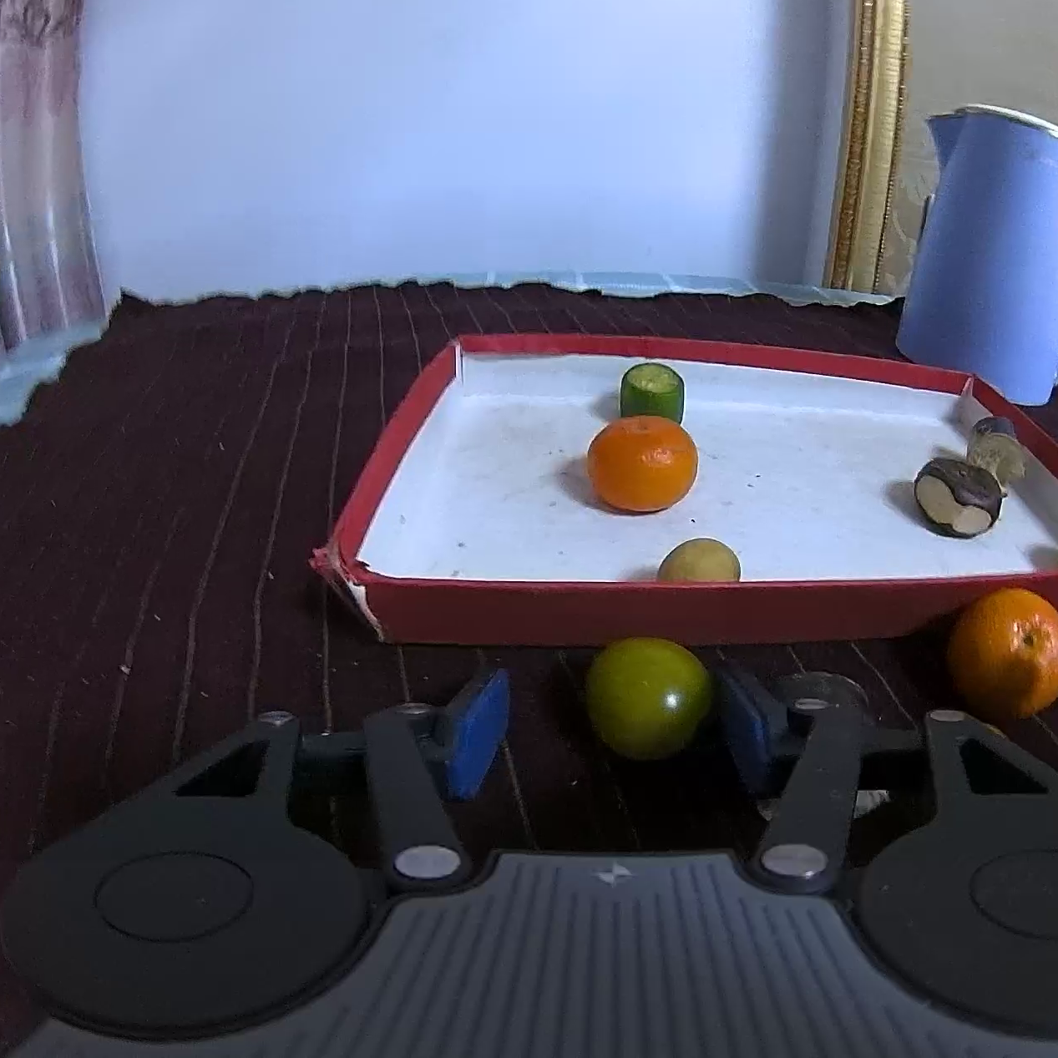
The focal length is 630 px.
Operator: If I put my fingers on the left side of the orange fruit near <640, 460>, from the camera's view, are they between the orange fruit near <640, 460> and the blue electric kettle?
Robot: No.
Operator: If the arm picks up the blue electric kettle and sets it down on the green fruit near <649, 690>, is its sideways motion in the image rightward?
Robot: No.
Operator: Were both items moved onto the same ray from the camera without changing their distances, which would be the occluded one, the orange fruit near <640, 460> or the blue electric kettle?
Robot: The blue electric kettle.
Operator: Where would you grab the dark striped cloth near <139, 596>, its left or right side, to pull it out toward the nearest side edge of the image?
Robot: Left.
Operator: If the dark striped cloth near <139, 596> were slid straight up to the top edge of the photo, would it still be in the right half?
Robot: No.
